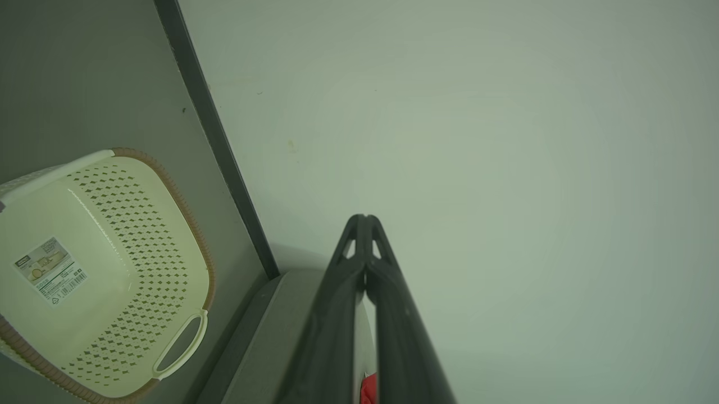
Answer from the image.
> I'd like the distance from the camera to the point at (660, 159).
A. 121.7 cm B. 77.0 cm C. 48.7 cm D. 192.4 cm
C.
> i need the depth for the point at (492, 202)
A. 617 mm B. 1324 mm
A.
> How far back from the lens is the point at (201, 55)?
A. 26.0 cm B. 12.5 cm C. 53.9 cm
C.
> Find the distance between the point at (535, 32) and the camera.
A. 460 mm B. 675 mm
A.
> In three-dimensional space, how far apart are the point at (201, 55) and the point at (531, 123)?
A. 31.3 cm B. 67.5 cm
B.
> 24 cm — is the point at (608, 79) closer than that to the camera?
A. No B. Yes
A.
